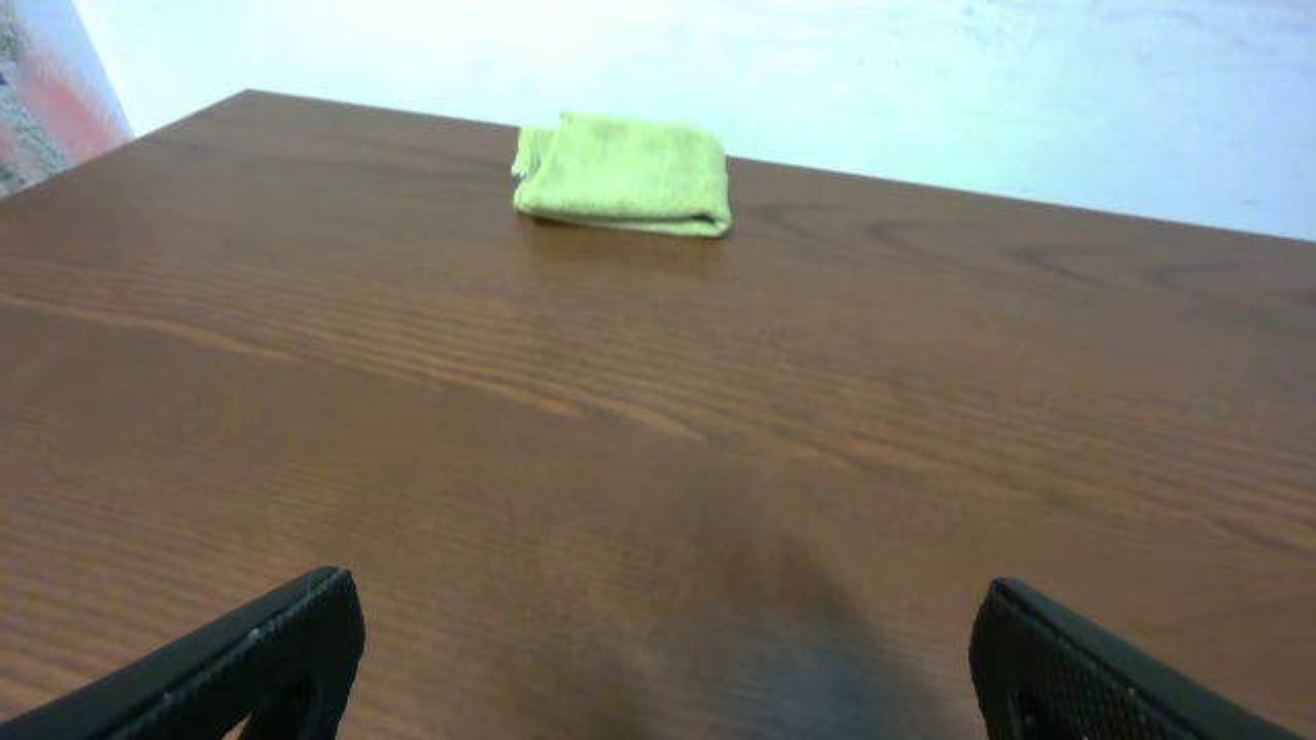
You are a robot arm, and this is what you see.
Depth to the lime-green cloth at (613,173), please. 18.6 inches.
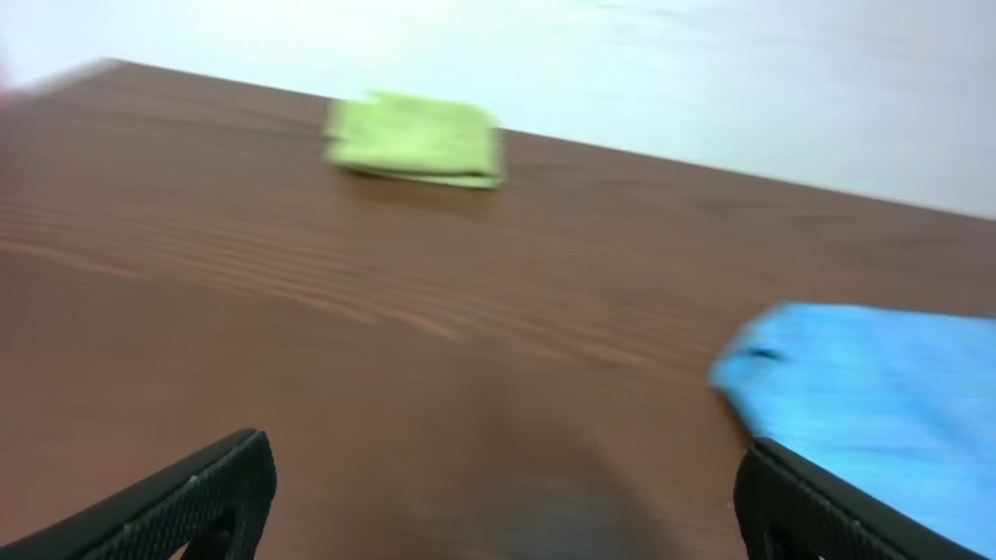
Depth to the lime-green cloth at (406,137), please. 18.4 inches.
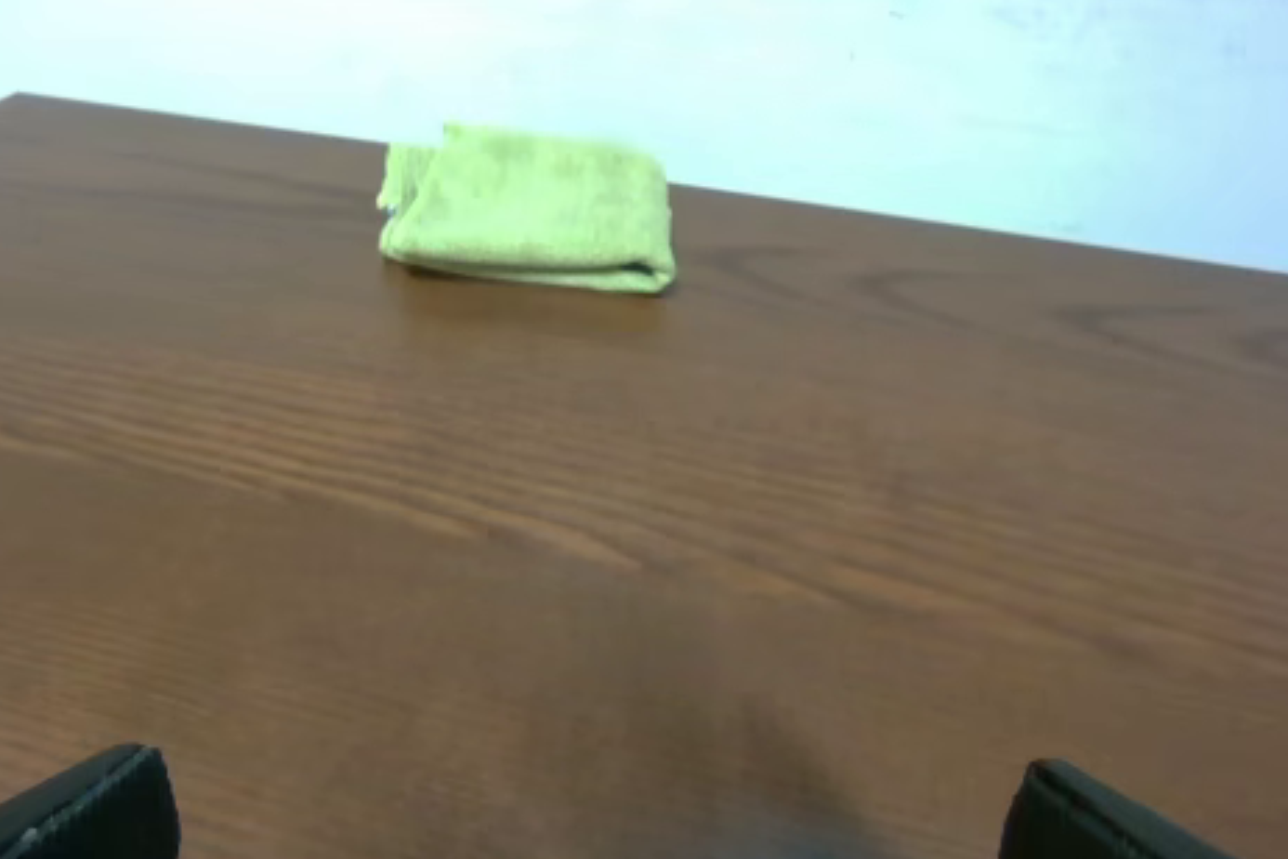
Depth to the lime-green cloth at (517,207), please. 18.5 inches.
